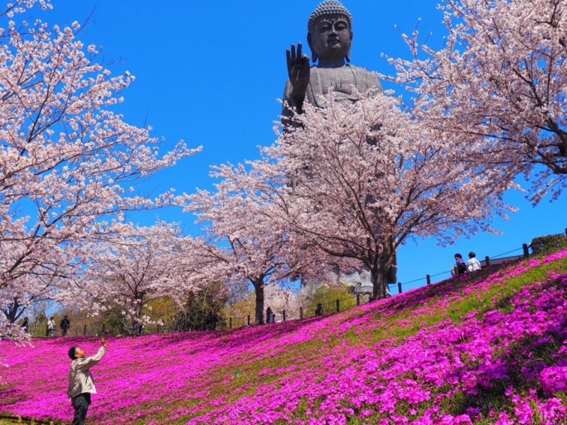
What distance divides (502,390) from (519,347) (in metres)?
1.39

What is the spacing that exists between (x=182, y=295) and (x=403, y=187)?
20.2 m

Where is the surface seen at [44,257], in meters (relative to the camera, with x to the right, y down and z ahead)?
(-5.97, 1.12, 10.91)

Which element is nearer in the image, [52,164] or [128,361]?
[52,164]

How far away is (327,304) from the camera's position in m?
37.4

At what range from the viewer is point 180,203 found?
43.5 feet

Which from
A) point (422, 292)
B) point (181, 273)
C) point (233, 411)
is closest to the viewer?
point (233, 411)

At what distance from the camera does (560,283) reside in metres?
9.62

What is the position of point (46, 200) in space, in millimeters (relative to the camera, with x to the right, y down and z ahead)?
(-5722, -278, 10566)

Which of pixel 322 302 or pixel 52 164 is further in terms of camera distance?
pixel 322 302

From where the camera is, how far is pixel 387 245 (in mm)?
22789

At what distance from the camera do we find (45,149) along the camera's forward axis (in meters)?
9.95

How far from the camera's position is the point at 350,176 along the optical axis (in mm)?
23019

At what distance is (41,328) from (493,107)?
6098cm

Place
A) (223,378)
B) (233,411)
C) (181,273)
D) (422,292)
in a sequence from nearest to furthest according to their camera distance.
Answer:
(233,411) < (223,378) < (422,292) < (181,273)

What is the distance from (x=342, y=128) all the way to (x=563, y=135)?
10.6 m

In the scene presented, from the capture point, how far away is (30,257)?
34.4 feet

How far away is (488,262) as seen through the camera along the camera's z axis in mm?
28344

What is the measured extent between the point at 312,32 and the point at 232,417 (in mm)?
39999

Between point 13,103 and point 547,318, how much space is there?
1248 cm

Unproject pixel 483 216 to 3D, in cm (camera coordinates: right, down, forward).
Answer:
(1109, 25, 2540)

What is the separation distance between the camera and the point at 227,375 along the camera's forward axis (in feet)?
47.6

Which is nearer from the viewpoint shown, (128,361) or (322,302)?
(128,361)
